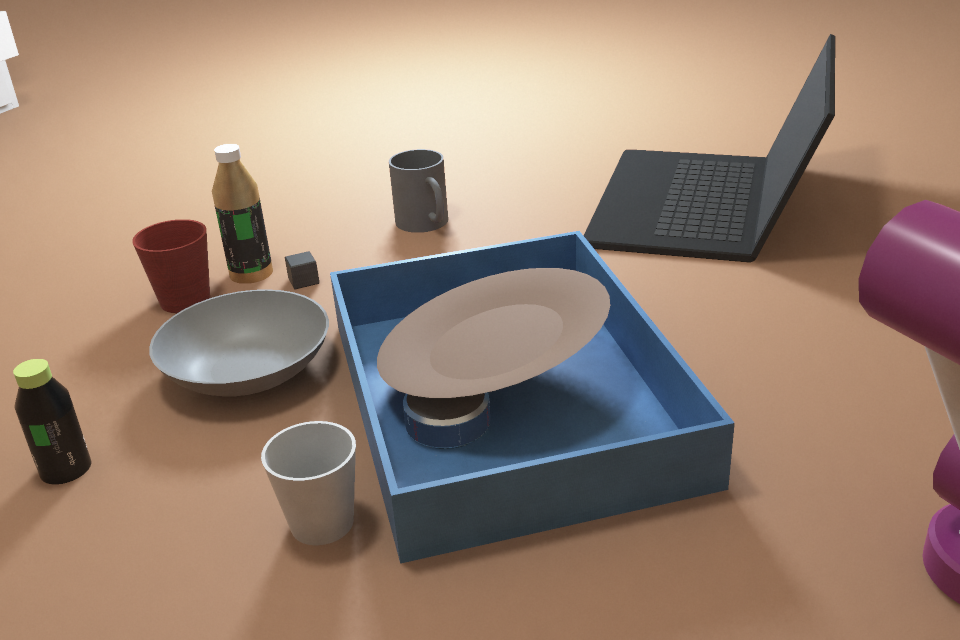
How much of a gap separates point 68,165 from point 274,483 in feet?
3.532

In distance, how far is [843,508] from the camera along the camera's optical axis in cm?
86.2

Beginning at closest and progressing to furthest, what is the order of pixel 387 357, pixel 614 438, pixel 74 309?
pixel 614 438, pixel 387 357, pixel 74 309

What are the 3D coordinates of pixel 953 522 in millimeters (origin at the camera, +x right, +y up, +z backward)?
(378, -161, -791)

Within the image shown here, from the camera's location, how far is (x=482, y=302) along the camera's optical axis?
1.100 meters

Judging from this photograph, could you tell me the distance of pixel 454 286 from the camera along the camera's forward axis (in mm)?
1173

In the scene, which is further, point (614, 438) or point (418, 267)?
point (418, 267)

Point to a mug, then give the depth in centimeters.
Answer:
(418, 190), 134.6 centimeters

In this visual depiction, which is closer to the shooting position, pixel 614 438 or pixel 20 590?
pixel 20 590

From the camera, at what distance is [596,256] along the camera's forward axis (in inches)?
44.39

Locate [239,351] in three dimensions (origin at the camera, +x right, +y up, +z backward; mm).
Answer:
(-274, -36, -1130)

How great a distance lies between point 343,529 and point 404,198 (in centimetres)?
60.5

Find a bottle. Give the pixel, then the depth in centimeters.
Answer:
(240, 218), 123.1 centimeters

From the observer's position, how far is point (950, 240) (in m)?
0.566

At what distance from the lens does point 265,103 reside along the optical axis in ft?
6.235

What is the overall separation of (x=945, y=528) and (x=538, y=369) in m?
0.364

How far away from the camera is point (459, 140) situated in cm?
167.4

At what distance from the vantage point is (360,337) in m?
1.143

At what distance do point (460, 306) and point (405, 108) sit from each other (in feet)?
2.714
